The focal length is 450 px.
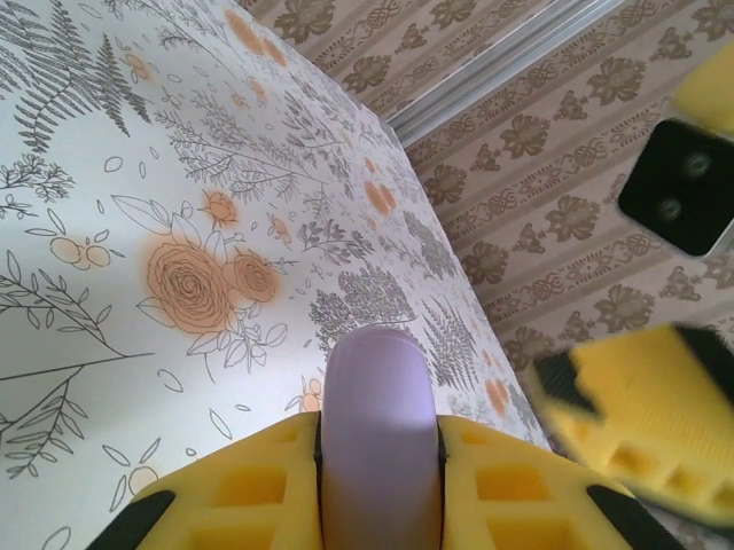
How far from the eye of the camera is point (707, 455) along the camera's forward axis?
107 mm

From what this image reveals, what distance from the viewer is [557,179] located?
0.63 meters

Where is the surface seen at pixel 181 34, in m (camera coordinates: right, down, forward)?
(-0.117, -0.149, 0.273)

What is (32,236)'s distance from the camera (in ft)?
0.45

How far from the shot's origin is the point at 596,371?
0.12m

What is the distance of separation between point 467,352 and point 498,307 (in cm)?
22.7

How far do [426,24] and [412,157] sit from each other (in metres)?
0.22

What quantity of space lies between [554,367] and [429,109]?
0.64 metres

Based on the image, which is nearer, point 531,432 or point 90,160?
point 90,160

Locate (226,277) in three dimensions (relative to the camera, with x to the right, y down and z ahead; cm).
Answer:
(-6.6, 0.1, 20.3)

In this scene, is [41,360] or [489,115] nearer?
[41,360]

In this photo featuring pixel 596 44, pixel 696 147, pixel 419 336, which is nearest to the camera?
pixel 696 147

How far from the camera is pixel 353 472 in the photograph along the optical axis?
6.7cm

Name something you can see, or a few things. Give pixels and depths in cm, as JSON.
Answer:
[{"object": "purple charging case", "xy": [379, 384], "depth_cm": 7.2}, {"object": "flowery counter", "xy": [172, 160], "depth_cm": 20.9}]

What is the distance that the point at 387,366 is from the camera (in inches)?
2.97

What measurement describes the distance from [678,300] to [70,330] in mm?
644

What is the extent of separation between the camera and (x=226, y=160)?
9.79 inches

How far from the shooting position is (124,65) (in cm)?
21.2
